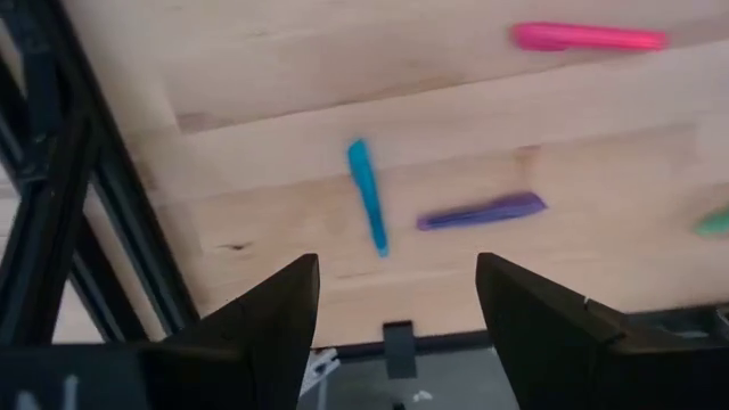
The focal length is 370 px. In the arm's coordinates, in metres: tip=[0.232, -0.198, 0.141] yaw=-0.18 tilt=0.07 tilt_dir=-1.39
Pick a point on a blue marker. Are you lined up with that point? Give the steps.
Blue marker: pixel (358, 153)
Going straight down, the gripper lands at: (377, 145)
Error right in the image ≈ -0.013 m
Error up in the image ≈ -0.004 m
Image right, in the arm's axes = (cos(yaw), sin(yaw)) = (cos(-0.18), sin(-0.18)) = (0.984, -0.179)
Image up, in the arm's axes = (-sin(yaw), cos(yaw)) = (0.179, 0.984)
Move = error right * image right + error up * image up = -0.013 * (0.984, -0.179) + (-0.004) * (0.179, 0.984) = (-0.014, -0.002) m
Goal = tip + move = (0.232, -0.198) + (-0.014, -0.002) = (0.218, -0.200) m
Distance to move = sqrt((-0.014)^2 + (-0.002)^2) = 0.014 m
Lined up (within 0.02 m)? 0.014 < 0.02, so yes
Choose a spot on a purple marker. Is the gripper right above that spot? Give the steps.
Purple marker: pixel (522, 204)
Going straight down, the gripper lands at: (377, 145)
Error right in the image ≈ 0.100 m
Error up in the image ≈ -0.039 m
Image right, in the arm's axes = (cos(yaw), sin(yaw)) = (cos(-0.18), sin(-0.18)) = (0.984, -0.179)
Image up, in the arm's axes = (-sin(yaw), cos(yaw)) = (0.179, 0.984)
Move = error right * image right + error up * image up = 0.100 * (0.984, -0.179) + (-0.039) * (0.179, 0.984) = (0.091, -0.056) m
Goal = tip + move = (0.232, -0.198) + (0.091, -0.056) = (0.323, -0.254) m
Distance to move = sqrt(0.091^2 + (-0.056)^2) = 0.107 m
Lined up (within 0.02 m)? 0.107 >= 0.02, so no
